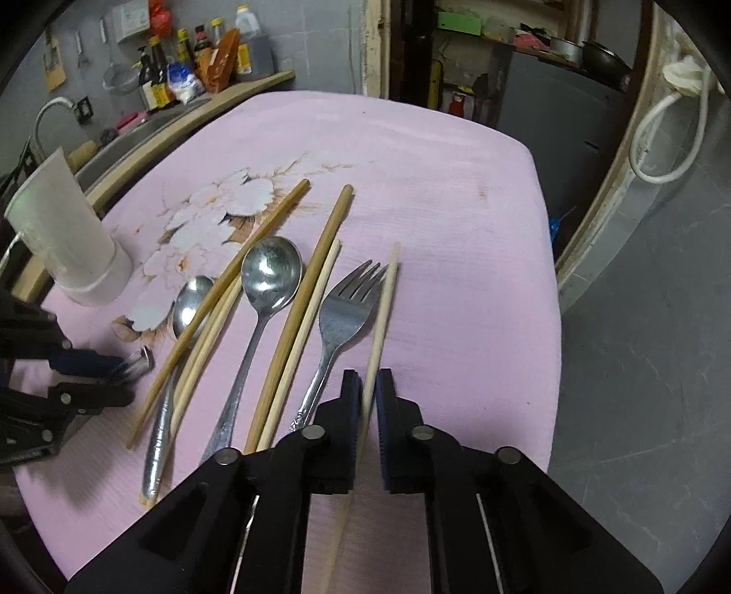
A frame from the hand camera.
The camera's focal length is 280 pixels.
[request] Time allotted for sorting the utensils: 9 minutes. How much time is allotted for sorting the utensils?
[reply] 9 minutes
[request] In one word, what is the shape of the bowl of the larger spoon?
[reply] Oval
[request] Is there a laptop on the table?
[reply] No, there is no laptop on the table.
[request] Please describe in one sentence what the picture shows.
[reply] A black gripper is positioned over a pink-covered table on which chopsticks, two spoons and a fork are laid out, with a white cup and a kitchen sink area nearby.
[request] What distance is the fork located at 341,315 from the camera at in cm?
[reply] 13.9 cm
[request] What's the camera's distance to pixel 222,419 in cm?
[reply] 12.3 cm
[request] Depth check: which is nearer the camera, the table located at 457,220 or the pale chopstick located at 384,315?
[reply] The pale chopstick
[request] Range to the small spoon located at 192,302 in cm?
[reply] 15.7 cm
